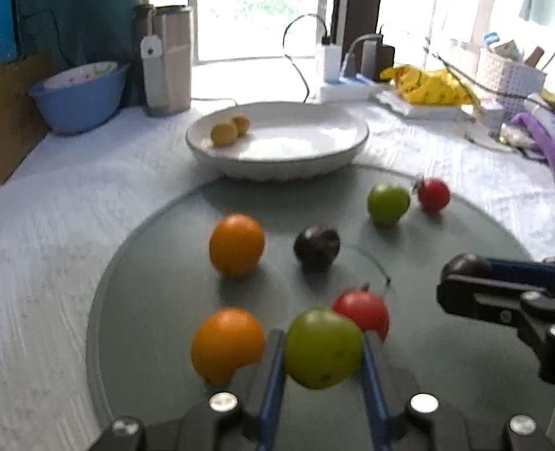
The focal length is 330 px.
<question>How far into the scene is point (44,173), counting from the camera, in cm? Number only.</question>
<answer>32.2</answer>
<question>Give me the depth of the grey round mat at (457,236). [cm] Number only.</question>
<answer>22.2</answer>
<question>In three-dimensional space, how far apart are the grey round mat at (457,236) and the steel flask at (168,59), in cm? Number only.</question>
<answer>39.9</answer>
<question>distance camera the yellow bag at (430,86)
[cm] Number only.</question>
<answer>39.4</answer>
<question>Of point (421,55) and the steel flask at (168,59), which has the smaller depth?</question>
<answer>steel flask at (168,59)</answer>
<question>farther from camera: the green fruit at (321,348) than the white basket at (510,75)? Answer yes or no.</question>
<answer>no</answer>
